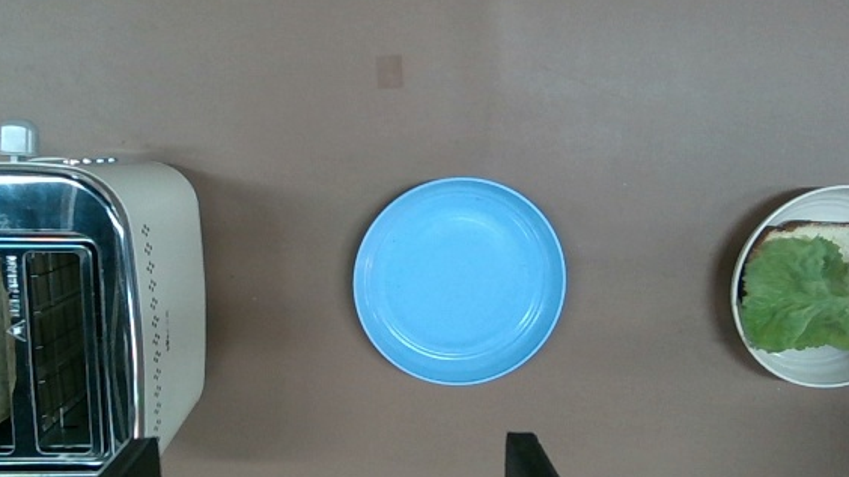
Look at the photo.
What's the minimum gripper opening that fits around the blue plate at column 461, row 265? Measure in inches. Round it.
Probably around 8 inches.

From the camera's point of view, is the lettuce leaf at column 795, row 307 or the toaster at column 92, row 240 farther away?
The lettuce leaf.

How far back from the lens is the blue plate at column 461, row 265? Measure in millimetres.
The blue plate at column 461, row 265 sits about 558 millimetres away.

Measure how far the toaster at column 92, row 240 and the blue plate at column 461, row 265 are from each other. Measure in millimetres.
About 324 millimetres, straight-line.

